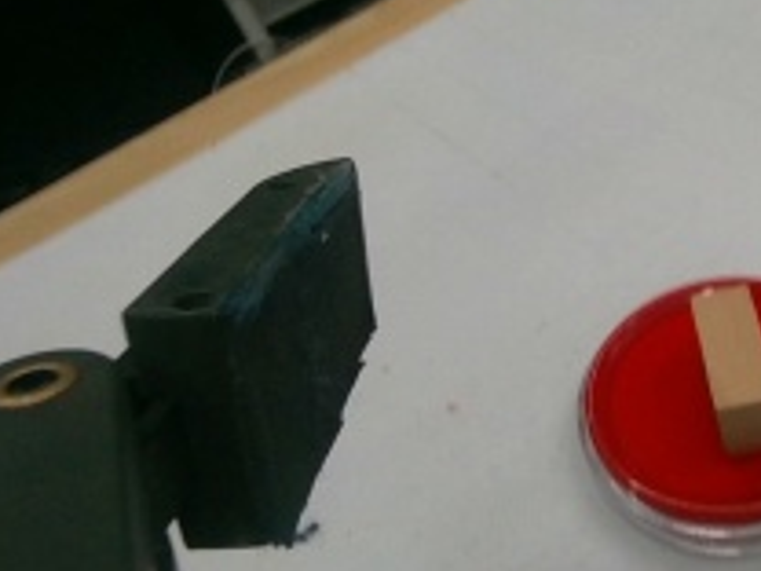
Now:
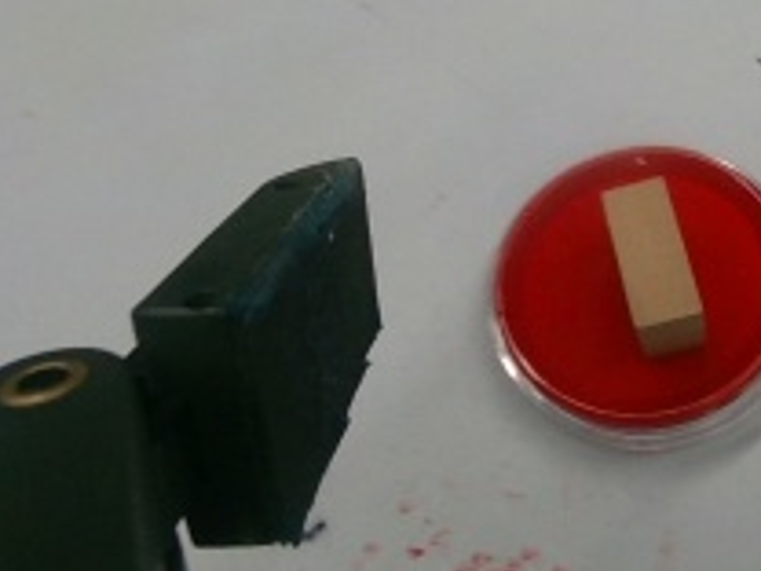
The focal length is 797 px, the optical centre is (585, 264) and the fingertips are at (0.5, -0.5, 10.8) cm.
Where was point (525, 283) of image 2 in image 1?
[614, 389]
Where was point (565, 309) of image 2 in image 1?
[650, 407]
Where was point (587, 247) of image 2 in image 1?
[674, 357]
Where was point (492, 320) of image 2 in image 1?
[580, 426]
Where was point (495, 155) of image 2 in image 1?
[595, 288]
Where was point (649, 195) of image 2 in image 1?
[734, 298]
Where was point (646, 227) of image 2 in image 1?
[730, 322]
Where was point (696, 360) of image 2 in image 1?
out of view
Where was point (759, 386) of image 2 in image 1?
out of view
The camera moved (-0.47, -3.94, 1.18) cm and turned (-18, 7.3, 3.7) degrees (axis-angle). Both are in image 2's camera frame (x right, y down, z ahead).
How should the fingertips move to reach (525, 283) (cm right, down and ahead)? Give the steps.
Match in image 1: (614, 389)
Lens distortion: small
With the camera's turn undone = (614, 389) rotated by (18, -7.3, -3.7) degrees = (511, 138)
Parallax in y = 138 − 283 = -145 px
Pixels from centre = 138 − 264 = -126 px
Depth = (focal length × move down − pixels from centre × move ahead) / parallax = (797 × (-3.94) − (-126) × 1.18) / (-145) = (-3140.18 − (-148.68)) / (-145) = -2991.5 / (-145) = 20.6 cm
Right of the camera = (x − centre x) × depth / focal length = (525 − 585) × 20.6 / 797 = -1.6 cm
Down from the camera = (y − centre y) × depth / focal length = (283 − 264) × 20.6 / 797 = 0.5 cm
From the fingertips = (right, down, depth) − fingertips = (-1.6, 0.5, 20.6) − (0.5, -0.5, 10.8) = (-2.1, 1.0, 9.8) cm
Between the fingers? no
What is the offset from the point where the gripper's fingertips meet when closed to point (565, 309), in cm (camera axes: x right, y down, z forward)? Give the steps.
Match in image 1: (650, 407)
Lens distortion: small
With the camera's turn undone = (650, 407) rotated by (18, -7.3, -3.7) degrees = (548, 153)
Parallax in y = 153 − 309 = -156 px
Pixels from centre = 153 − 264 = -111 px
Depth = (focal length × move down − pixels from centre × move ahead) / parallax = (797 × (-3.94) − (-111) × 1.18) / (-156) = (-3140.18 − (-130.98)) / (-156) = -3009.2 / (-156) = 19.3 cm
Right of the camera = (x − centre x) × depth / focal length = (565 − 585) × 19.3 / 797 = -0.5 cm
Down from the camera = (y − centre y) × depth / focal length = (309 − 264) × 19.3 / 797 = 1.1 cm
From the fingertips = (right, down, depth) − fingertips = (-0.5, 1.1, 19.3) − (0.5, -0.5, 10.8) = (-1.0, 1.6, 8.5) cm
Between the fingers? no
